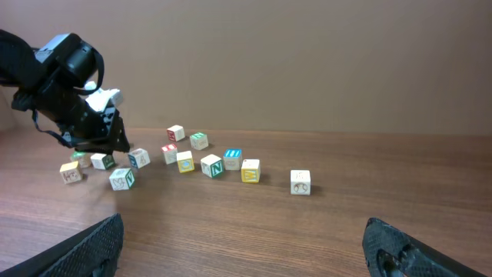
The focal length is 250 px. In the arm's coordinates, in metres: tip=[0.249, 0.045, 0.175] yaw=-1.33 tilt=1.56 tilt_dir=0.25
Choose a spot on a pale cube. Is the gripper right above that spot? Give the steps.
Pale cube: pixel (300, 175)
Where the gripper would land: below the picture
Offset right in the picture: about 0.075 m
Offset up in the picture: about 0.265 m
Picture right, in the arm's axes = (cos(yaw), sin(yaw)) = (cos(-1.33), sin(-1.33)) = (0.238, -0.971)
Picture up, in the arm's axes = (-sin(yaw), cos(yaw)) = (0.971, 0.238)
Move = offset right * picture right + offset up * picture up = 0.075 * (0.238, -0.971) + 0.265 * (0.971, 0.238) = (0.275, -0.010) m
Target = tip + move = (0.249, 0.045) + (0.275, -0.010) = (0.524, 0.035) m
Distance to move = sqrt(0.275^2 + (-0.010)^2) = 0.275 m
Lined up (within 0.02 m)? 0.275 >= 0.02, so no
